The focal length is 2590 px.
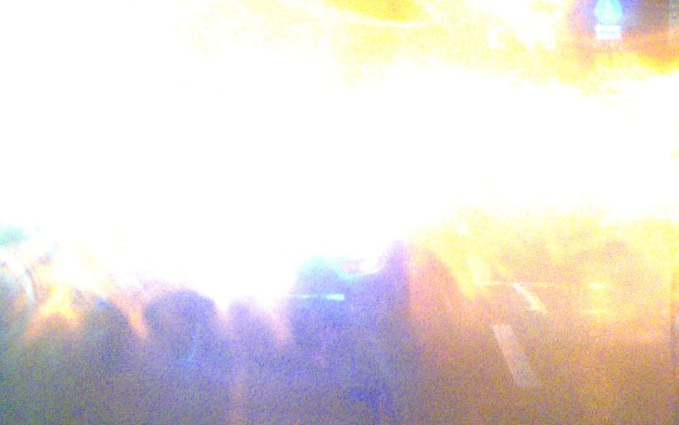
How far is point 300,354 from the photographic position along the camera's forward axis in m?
14.4

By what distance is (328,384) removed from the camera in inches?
573

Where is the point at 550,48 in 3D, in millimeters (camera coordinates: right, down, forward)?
(5041, -3886, 61748)

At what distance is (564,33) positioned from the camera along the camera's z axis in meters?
61.7

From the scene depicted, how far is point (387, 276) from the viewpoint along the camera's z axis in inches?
570

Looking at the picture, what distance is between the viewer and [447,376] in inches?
565

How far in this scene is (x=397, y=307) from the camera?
14454 mm

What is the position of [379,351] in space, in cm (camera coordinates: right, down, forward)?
(22, 76, 1444)

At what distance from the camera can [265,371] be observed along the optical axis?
14.4 metres

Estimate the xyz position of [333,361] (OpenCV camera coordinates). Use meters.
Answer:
(-0.03, 0.82, 14.35)

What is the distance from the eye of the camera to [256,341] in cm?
1437

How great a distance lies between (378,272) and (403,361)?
0.51 m

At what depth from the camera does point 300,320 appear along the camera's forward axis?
14.4 m
